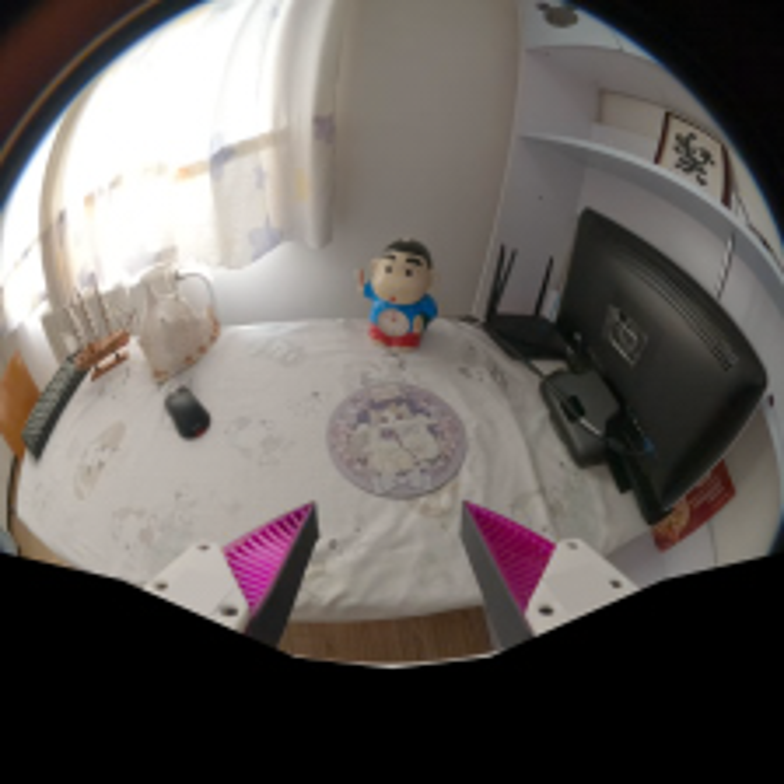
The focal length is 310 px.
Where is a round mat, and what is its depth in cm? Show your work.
Position in the image: (397, 439)
Opposite edges: (327, 441), (463, 441)
Size in pixels = 463 - 327 = 136 px
Physical size ~ 22.2 cm
Depth = focal length * physical size / size in pixels = 310 * 22.2 / 136 = 50.6 cm
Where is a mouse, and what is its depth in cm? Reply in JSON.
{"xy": [187, 414], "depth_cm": 43.9}
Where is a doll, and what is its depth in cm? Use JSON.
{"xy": [404, 295], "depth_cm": 53.2}
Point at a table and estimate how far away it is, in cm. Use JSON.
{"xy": [211, 509], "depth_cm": 35.7}
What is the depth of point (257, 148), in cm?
47.7
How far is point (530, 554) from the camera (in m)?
0.094
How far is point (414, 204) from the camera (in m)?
0.717
